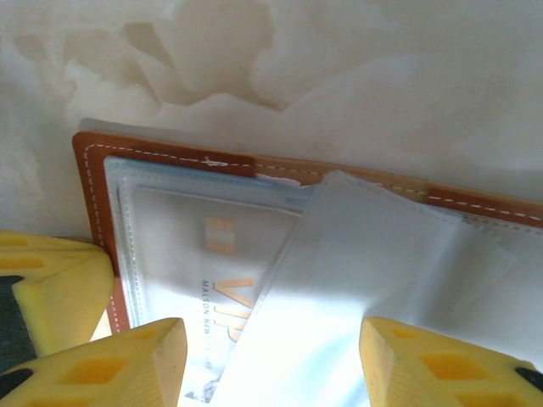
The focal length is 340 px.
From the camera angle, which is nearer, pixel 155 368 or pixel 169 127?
pixel 155 368

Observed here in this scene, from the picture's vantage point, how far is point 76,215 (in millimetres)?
119

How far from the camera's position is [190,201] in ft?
0.332

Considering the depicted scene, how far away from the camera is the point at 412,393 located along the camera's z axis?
0.200ft

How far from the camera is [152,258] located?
0.114m

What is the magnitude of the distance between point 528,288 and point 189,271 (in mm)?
101

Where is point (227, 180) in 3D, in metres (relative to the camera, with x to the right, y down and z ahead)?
(-0.013, -0.008, 0.096)

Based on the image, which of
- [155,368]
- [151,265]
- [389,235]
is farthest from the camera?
[151,265]

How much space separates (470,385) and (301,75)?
7.3 cm

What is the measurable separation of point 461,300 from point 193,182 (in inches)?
3.36

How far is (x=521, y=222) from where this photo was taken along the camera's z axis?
84 millimetres

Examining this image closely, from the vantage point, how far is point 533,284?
9.1 centimetres

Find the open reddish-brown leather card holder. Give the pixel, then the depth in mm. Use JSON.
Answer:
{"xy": [89, 195], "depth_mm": 110}

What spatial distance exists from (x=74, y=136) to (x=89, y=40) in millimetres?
29

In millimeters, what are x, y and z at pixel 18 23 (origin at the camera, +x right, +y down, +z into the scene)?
(-70, -51, 92)

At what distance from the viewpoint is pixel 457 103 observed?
0.250 ft

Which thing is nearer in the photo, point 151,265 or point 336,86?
point 336,86

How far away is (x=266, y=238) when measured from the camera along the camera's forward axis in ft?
0.330
